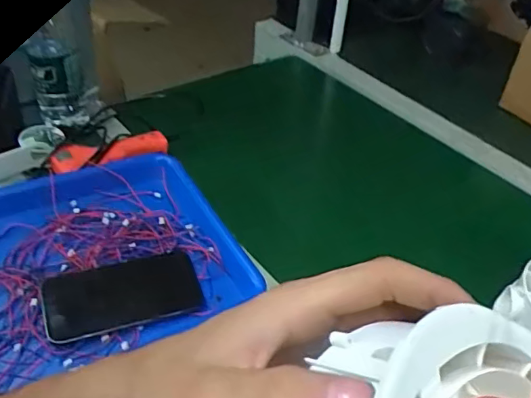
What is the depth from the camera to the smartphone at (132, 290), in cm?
53.1
